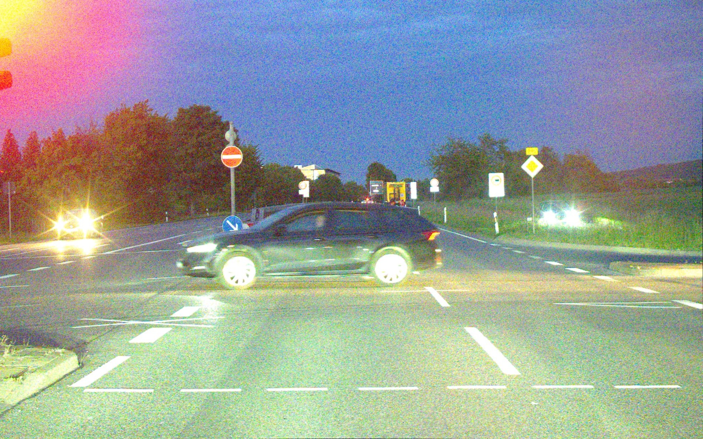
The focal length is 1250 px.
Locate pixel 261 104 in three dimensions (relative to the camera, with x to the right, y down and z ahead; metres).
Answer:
(-2.44, -3.07, 35.04)

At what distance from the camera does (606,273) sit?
2611 centimetres

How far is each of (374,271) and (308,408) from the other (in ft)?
41.3

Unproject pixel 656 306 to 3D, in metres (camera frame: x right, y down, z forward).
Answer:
(4.45, 1.32, 18.19)

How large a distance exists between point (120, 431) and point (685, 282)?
17.1 m

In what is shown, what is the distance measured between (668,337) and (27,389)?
7547 mm

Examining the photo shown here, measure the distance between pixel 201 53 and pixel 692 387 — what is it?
26291mm

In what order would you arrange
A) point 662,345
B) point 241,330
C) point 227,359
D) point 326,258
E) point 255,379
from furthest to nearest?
point 326,258 → point 241,330 → point 662,345 → point 227,359 → point 255,379

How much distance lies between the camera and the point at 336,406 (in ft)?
30.4

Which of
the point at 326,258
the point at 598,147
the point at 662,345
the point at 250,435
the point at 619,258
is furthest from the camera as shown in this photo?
the point at 598,147

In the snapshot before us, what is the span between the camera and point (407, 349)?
505 inches

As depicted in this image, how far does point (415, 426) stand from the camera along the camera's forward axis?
8478mm

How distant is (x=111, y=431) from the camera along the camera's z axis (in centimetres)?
825

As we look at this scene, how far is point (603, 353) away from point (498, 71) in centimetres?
3409

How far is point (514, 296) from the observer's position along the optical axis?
20.0 m

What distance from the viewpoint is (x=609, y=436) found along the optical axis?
26.6ft

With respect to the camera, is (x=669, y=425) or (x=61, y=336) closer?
(x=669, y=425)

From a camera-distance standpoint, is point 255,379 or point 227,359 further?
point 227,359

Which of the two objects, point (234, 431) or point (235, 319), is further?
point (235, 319)

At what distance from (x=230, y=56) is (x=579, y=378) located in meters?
25.3

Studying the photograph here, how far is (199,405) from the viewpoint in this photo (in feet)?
30.4

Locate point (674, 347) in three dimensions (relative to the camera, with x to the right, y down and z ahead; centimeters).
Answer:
(341, 138, 1313)

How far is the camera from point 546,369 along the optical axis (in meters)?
11.2
